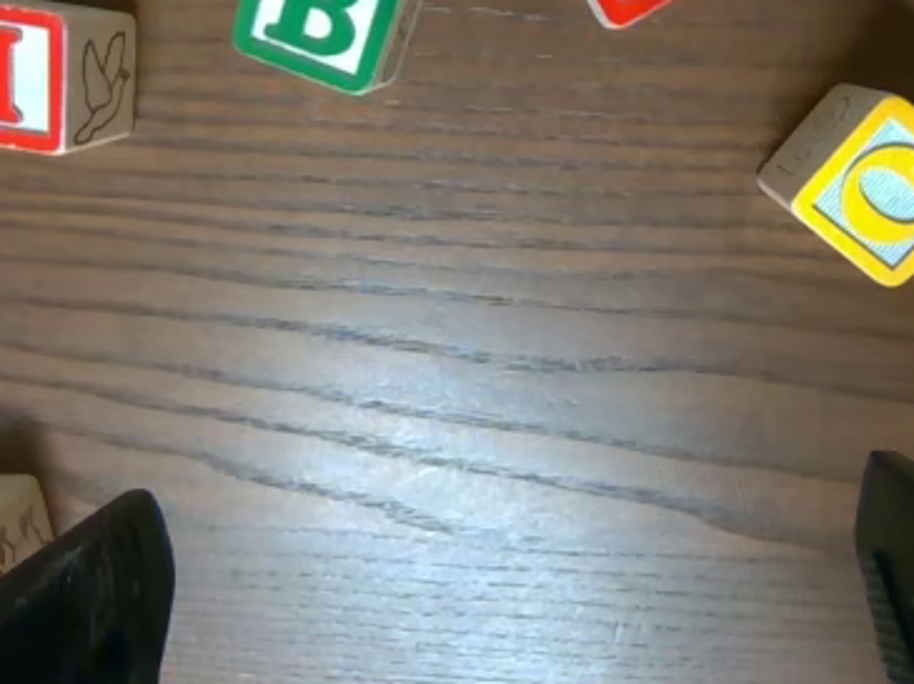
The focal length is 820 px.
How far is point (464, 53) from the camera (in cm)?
19.0
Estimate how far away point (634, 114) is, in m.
0.190
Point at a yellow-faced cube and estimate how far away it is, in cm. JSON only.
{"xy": [872, 174], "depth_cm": 16.0}
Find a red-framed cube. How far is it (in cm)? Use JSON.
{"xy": [31, 56], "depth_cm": 16.7}
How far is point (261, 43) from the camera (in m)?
0.162
